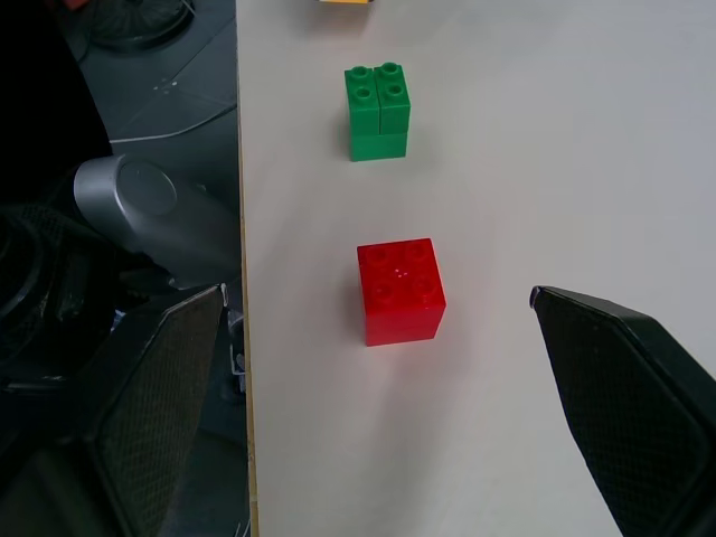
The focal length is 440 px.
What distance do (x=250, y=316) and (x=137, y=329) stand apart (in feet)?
0.44

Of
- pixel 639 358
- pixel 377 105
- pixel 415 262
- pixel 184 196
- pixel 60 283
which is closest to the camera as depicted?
pixel 639 358

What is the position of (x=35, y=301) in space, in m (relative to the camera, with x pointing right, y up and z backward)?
(-0.205, -0.021, -0.282)

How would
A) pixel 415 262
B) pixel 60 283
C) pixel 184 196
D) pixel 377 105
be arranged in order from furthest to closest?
pixel 184 196, pixel 60 283, pixel 377 105, pixel 415 262

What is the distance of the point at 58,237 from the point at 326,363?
234mm

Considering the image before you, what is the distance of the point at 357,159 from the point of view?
24.7 centimetres

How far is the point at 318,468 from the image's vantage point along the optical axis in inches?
6.81

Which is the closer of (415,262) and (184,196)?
(415,262)

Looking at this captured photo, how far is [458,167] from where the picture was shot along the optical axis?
24.4 centimetres

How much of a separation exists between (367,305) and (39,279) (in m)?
0.24

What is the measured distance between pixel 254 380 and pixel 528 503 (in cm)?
11.8

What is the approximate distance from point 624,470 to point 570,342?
0.02 m

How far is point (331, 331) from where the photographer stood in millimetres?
199

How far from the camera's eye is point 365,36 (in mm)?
300

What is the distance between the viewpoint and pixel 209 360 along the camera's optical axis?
0.09 meters

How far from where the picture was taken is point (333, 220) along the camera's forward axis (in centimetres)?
22.9

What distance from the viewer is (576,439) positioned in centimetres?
8.4

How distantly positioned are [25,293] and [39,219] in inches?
2.33

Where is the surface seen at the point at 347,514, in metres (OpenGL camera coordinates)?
(-0.002, -0.093, -0.165)

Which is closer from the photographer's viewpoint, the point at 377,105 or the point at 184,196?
the point at 377,105

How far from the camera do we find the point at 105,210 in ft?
1.18

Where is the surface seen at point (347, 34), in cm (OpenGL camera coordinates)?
(-0.3, 16.1, -30.2)
